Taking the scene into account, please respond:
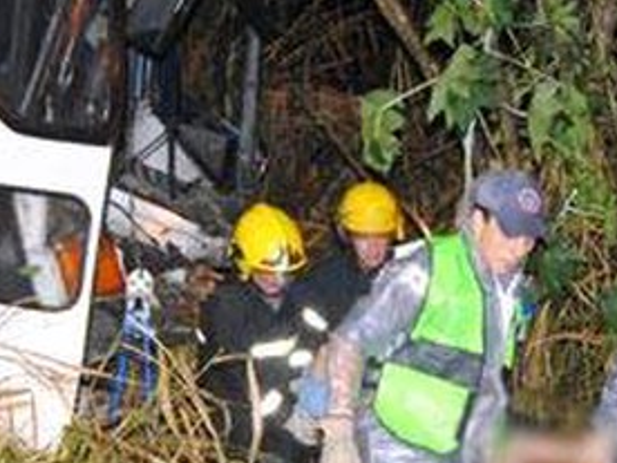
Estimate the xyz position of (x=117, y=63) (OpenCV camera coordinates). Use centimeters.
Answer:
(-63, -56, 569)

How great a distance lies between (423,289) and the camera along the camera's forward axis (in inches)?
199

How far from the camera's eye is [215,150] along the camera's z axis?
7670 mm

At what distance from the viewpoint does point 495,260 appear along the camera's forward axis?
16.6ft

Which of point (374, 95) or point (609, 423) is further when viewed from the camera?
point (374, 95)

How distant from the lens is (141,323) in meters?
6.02

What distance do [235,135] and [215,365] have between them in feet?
6.68

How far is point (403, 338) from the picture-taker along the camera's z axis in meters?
5.08

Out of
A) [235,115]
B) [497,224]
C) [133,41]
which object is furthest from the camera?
[235,115]

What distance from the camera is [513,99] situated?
677 cm

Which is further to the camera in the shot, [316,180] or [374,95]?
[316,180]

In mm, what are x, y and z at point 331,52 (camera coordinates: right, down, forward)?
(132, -1002, 9616)

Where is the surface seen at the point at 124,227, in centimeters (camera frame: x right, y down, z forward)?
(-69, -2, 639)

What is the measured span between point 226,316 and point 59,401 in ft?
2.39

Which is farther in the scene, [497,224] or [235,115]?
[235,115]

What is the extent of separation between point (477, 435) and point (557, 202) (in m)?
1.76

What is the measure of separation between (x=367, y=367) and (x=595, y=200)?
5.93 feet

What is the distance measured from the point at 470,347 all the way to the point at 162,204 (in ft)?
6.36

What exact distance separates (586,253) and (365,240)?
3.15 feet

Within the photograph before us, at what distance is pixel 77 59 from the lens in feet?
18.9

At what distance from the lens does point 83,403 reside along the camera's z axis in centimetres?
566

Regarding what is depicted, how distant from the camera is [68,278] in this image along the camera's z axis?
5676 millimetres

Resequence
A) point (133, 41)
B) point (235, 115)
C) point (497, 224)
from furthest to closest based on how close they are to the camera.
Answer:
point (235, 115)
point (133, 41)
point (497, 224)
